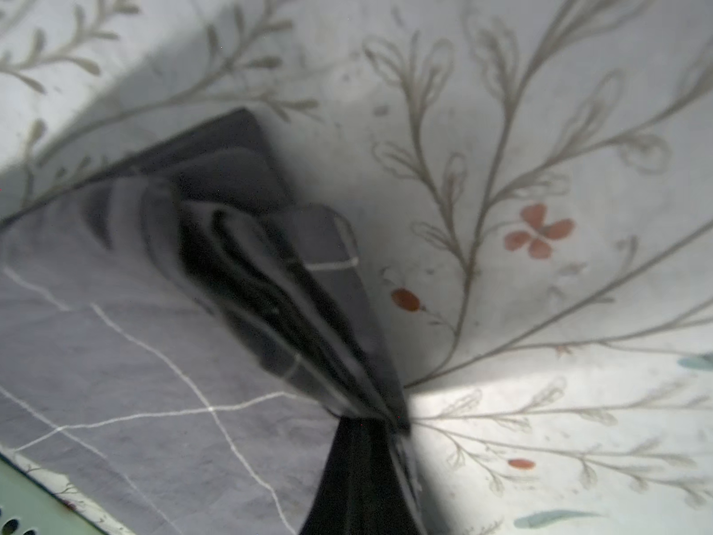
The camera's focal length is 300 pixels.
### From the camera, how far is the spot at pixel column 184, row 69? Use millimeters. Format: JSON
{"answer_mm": 65}

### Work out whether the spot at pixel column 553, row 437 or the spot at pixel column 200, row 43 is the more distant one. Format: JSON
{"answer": "spot at pixel column 553, row 437"}

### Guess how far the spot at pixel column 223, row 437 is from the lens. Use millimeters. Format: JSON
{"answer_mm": 111}

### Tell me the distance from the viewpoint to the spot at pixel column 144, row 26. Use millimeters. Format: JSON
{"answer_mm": 63}

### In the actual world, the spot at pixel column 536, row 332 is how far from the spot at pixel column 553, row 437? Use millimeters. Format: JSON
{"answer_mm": 40}

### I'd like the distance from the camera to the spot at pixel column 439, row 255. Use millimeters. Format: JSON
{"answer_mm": 72}

